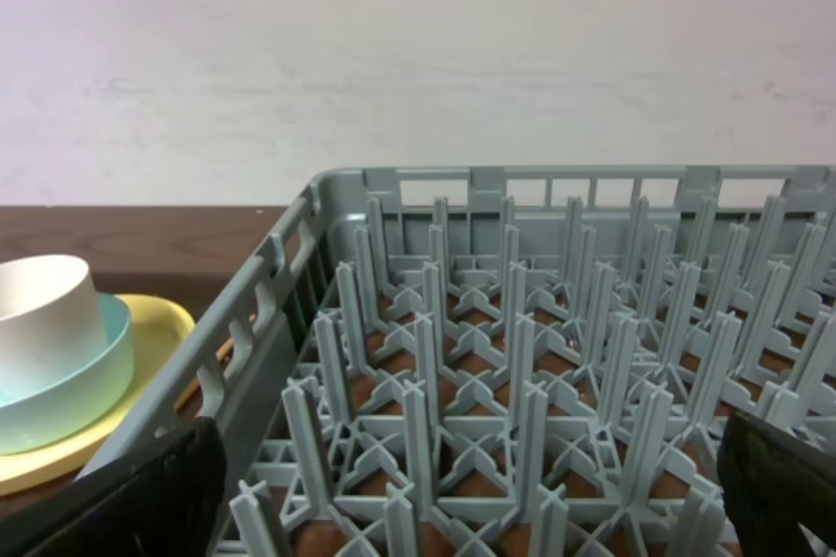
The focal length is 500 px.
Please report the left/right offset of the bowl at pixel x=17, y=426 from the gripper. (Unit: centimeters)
left 25.0 cm
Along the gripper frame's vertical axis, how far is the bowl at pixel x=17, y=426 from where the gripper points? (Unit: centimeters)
down 12.1 cm
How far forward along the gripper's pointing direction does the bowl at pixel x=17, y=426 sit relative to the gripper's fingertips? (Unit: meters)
0.145 m
